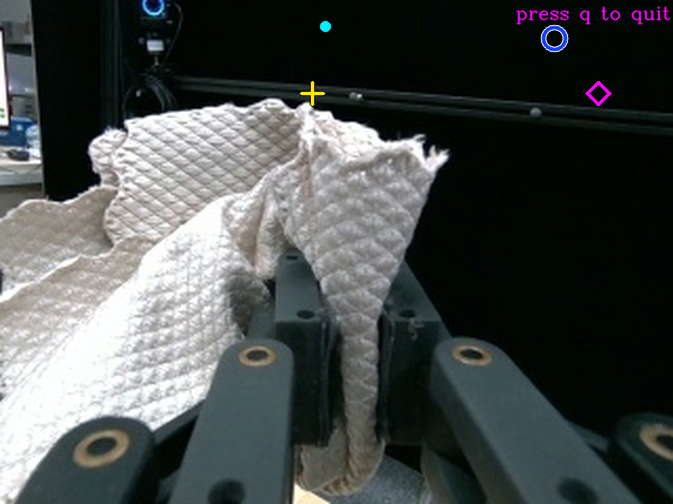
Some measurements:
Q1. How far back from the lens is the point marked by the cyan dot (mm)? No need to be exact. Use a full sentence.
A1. The distance between the camera and the point marked by the cyan dot comes out to 1048 mm.

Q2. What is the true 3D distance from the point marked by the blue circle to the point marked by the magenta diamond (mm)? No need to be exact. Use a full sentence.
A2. From the point marked by the blue circle to the point marked by the magenta diamond it is 129 mm.

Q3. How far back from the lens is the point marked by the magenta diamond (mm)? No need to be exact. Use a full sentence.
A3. In camera coordinates, the point marked by the magenta diamond has a depth of 854 mm.

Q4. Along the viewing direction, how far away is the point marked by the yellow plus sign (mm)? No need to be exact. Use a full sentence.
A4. Relative to the camera, the point marked by the yellow plus sign sits at a depth of 1075 mm.

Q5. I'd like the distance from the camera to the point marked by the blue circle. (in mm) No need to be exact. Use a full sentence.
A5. As far as I can tell, the point marked by the blue circle is 869 mm from the camera.

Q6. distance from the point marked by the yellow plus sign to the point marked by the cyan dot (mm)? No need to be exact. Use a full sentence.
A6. The point marked by the cyan dot lies at a distance from the point marked by the yellow plus sign of about 152 mm.

